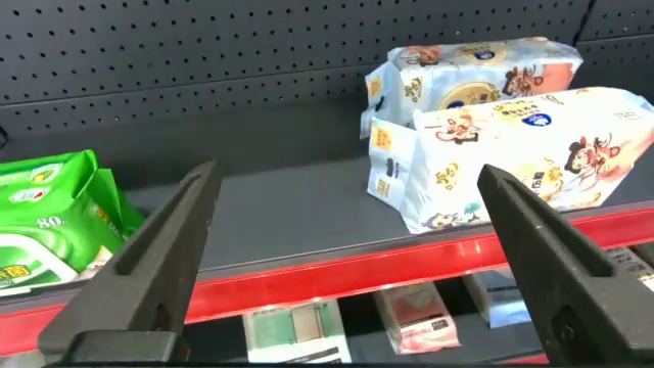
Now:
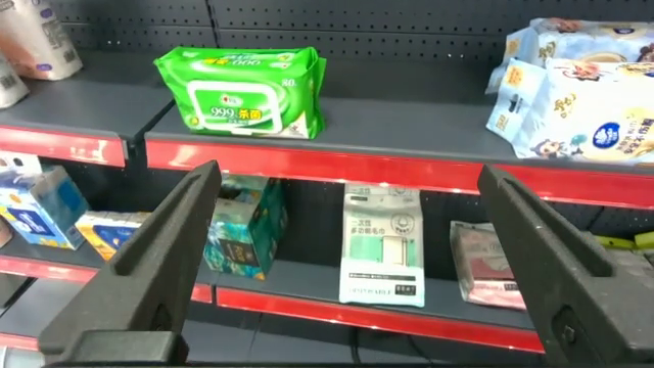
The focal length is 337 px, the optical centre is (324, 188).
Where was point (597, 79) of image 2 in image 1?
[475, 137]
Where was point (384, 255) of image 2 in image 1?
[297, 332]
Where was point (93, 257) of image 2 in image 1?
out of view
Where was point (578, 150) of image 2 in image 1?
[475, 217]
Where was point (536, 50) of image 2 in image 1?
[402, 89]
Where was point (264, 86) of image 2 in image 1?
[9, 236]
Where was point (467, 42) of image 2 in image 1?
[327, 76]
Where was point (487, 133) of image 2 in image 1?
[371, 199]
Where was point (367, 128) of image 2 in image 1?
[216, 230]
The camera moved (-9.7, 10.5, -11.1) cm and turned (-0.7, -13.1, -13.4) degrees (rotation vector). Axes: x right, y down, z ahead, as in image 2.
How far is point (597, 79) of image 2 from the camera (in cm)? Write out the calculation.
Match in image 1: (475, 137)
Lens distortion: small
Corrected for the turn = (475, 137) rotated by (0.7, 13.1, 13.4) degrees = (590, 177)
Parallax in y = 177 − 79 = 98 px
Pixels from centre = 177 − 188 = -11 px
Depth = (focal length × move down − pixels from centre × move ahead) / parallax = (337 × 10.5 − (-11) × (-11.1)) / 98 = (3538.5 − 122.1) / 98 = 3416.4 / 98 = 34.9 cm
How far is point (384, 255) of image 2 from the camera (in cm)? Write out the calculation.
Match in image 1: (297, 332)
Lens distortion: small
Corrected for the turn = (297, 332) rotated by (0.7, 13.1, 13.4) degrees = (342, 326)
Parallax in y = 326 − 255 = 71 px
Pixels from centre = 326 − 188 = 138 px
Depth = (focal length × move down − pixels from centre × move ahead) / parallax = (337 × 10.5 − 138 × (-11.1)) / 71 = (3538.5 − (-1531.8)) / 71 = 5070.3 / 71 = 71.4 cm
